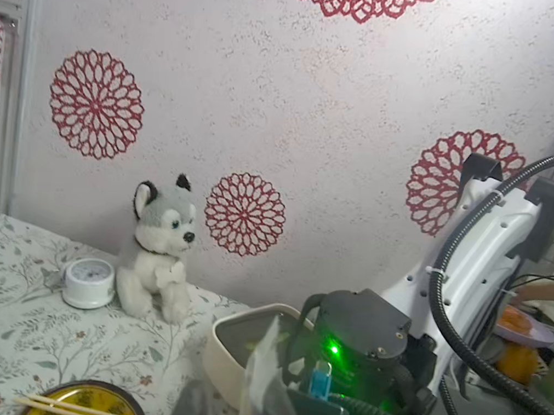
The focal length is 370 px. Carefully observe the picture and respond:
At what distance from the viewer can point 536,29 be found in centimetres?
63.5

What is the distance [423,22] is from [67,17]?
65.7cm

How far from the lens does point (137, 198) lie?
0.561m

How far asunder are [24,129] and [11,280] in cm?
31.3

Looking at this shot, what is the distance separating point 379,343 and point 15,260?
680mm

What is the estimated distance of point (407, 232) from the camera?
744mm

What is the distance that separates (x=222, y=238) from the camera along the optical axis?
774mm

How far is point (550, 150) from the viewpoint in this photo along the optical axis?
0.689 metres

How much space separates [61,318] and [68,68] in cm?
45.1

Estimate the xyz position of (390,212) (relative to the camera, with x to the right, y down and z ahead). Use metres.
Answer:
(0.213, 0.007, 0.734)

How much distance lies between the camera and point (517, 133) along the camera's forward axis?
0.683 m

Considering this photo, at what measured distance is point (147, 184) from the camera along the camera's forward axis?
558 mm

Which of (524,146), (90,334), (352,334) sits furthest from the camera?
(524,146)

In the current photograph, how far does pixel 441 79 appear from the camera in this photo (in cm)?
66.3

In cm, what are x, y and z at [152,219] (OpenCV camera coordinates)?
(-20.0, 1.8, 56.7)

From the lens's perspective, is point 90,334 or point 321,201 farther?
point 321,201

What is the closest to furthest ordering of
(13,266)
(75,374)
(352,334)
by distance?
(352,334) < (75,374) < (13,266)

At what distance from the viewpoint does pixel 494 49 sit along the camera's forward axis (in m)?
0.646

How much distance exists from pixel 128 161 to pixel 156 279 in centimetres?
26.0

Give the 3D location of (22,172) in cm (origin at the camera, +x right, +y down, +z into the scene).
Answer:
(-56.1, -7.3, 75.4)

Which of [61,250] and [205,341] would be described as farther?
[61,250]

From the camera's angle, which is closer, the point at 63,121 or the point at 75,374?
the point at 75,374

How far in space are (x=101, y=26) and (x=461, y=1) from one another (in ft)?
2.114
